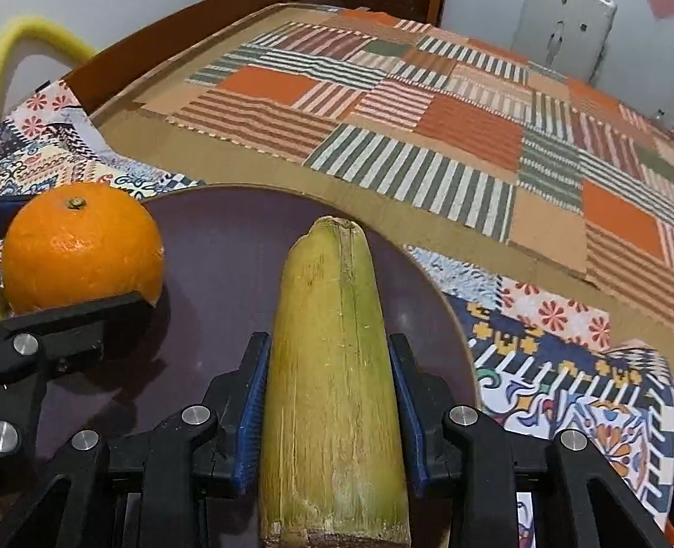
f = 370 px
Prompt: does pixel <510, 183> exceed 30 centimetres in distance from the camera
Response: Yes

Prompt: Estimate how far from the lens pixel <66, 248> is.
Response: About 9.3 centimetres

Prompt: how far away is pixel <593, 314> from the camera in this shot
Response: About 38.2 centimetres

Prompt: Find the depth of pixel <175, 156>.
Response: About 50.4 centimetres

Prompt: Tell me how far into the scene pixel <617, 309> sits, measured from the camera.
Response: About 38.9 centimetres

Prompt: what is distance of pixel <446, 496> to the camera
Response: About 6.8 centimetres

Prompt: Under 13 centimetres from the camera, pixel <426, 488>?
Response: Yes

